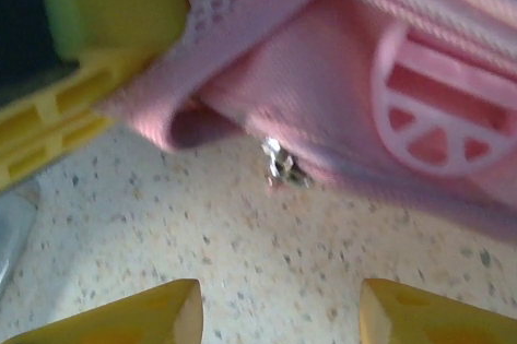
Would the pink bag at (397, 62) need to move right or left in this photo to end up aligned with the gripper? left
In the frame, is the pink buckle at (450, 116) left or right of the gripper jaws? right
